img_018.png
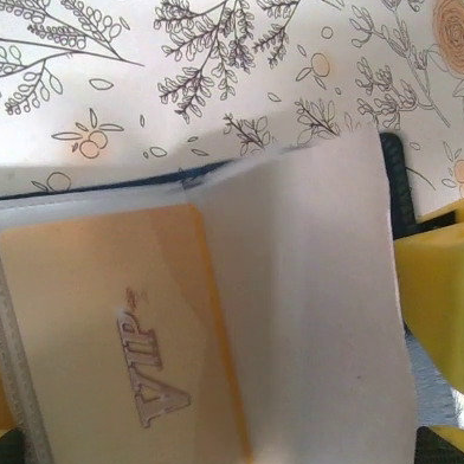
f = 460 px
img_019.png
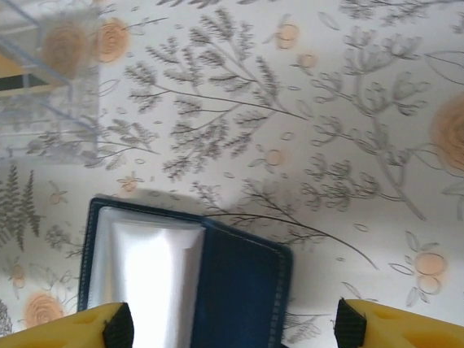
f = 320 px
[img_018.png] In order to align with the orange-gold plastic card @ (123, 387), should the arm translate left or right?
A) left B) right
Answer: A)
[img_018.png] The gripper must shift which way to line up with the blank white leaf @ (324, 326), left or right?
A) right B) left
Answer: A)
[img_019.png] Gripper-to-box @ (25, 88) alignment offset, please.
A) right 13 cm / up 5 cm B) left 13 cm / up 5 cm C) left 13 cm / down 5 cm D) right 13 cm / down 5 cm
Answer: B)
